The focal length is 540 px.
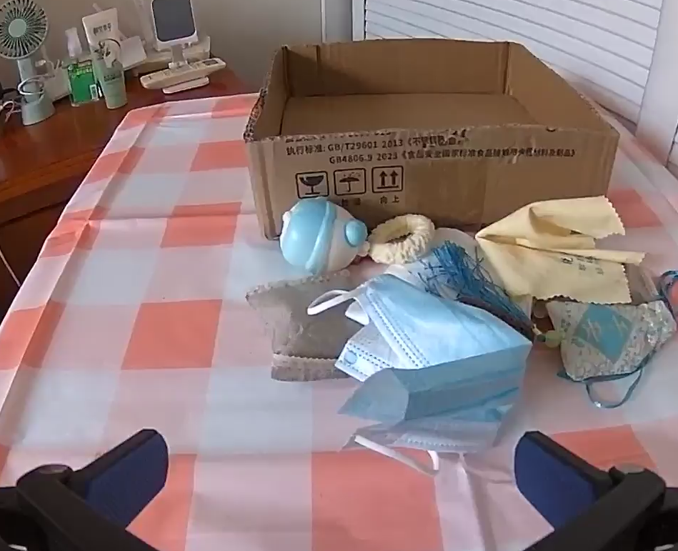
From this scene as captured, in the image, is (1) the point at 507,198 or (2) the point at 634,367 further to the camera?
(1) the point at 507,198

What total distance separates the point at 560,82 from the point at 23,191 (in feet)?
2.035

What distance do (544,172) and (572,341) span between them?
12.5 cm

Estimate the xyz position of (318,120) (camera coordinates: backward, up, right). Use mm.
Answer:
(-483, 145, -19)

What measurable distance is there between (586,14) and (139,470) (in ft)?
2.209

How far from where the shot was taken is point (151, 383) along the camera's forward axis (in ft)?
0.888

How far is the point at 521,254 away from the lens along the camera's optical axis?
0.316 meters

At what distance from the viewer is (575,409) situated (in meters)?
0.245

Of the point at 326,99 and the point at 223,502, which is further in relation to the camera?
the point at 326,99

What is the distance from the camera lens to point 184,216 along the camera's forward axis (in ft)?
1.277

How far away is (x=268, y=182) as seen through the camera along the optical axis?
330 millimetres

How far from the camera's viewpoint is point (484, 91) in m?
0.534

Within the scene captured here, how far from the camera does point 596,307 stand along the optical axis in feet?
0.888

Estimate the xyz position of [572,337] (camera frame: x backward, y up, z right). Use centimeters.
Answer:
(-26.3, -3.2, 12.4)

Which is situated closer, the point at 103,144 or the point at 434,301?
the point at 434,301

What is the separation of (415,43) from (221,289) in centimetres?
33.8

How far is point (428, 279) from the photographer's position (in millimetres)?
313

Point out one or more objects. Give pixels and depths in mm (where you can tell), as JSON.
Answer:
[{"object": "cream braided ring", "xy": [406, 237]}, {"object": "open brown cardboard box", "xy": [434, 166], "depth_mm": 327}, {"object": "light blue round plush toy", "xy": [316, 237], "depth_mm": 306}, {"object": "pale yellow cleaning cloth", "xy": [563, 251], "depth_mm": 320}, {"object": "wooden nightstand", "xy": [41, 151], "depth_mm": 636}, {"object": "teal cord", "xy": [624, 390]}]
